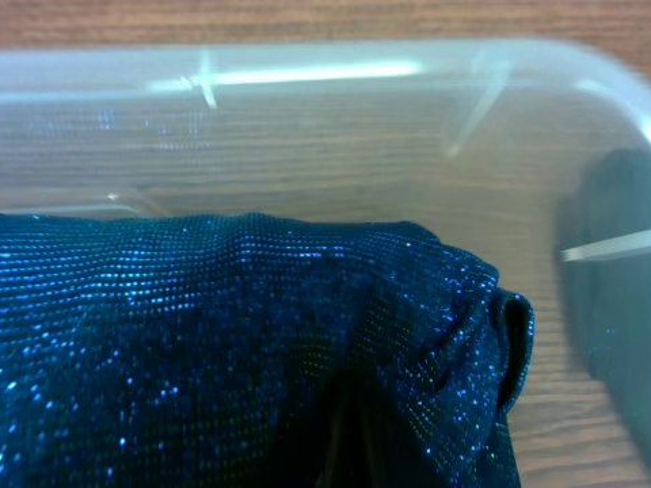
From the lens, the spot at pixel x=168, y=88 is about 0.21 m away.
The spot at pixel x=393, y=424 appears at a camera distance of 0.07 m.
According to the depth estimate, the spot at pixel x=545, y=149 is 0.21 m from the camera.
